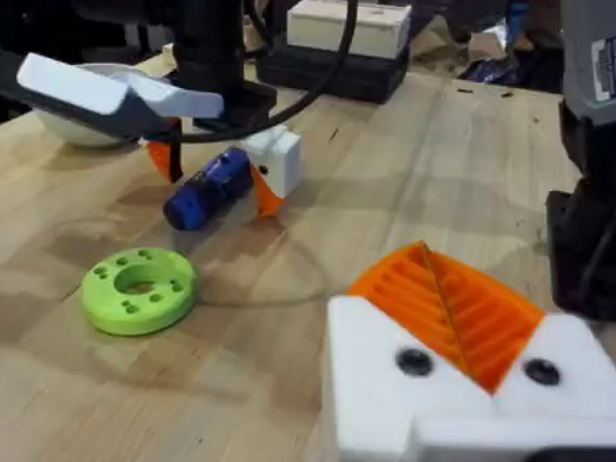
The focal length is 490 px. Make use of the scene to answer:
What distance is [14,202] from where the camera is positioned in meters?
0.514

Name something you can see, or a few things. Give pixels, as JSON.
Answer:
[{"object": "white bowl", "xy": [71, 130]}]

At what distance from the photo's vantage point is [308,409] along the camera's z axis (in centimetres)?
32.6

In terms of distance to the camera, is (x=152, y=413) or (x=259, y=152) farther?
(x=259, y=152)

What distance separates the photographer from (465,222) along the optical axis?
1.713 ft

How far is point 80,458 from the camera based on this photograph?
0.954 ft

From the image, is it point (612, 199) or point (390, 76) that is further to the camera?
point (390, 76)

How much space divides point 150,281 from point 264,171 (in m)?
0.140

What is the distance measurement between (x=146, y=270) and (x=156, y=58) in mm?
663

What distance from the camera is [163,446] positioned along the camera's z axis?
11.81 inches

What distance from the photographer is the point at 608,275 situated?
1.414 feet

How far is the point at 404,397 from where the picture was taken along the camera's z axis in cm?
10.2

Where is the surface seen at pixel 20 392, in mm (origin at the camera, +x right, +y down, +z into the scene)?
(-192, 108, 327)

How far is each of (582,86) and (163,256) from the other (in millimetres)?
359

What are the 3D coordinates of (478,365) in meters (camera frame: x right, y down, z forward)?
(0.043, 0.034, 0.125)

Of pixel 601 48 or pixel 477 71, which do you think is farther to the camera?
pixel 477 71

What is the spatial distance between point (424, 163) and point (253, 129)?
0.297 metres

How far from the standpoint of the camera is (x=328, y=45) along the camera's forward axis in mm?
822
